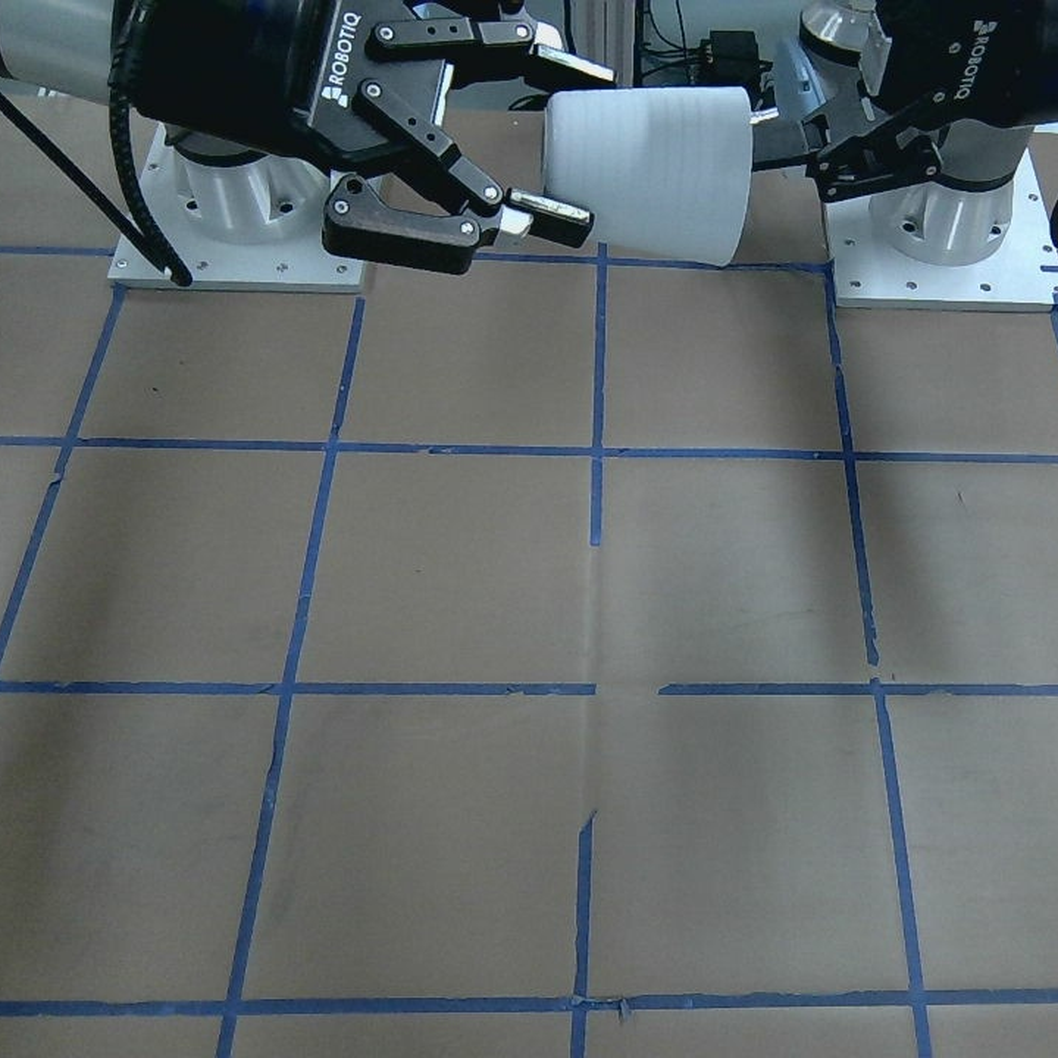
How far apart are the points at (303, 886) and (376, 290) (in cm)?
58.9
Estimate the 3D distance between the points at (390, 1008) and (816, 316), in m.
0.744
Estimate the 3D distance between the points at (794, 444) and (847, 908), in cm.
42.7
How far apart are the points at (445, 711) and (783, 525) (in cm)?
34.2
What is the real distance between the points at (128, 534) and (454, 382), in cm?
32.1
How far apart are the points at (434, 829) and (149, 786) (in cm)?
22.6
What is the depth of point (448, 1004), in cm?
72.8
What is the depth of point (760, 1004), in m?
0.739
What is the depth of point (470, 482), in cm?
94.4
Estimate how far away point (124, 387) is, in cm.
98.6
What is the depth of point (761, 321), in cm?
105.6
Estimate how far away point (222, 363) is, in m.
0.996
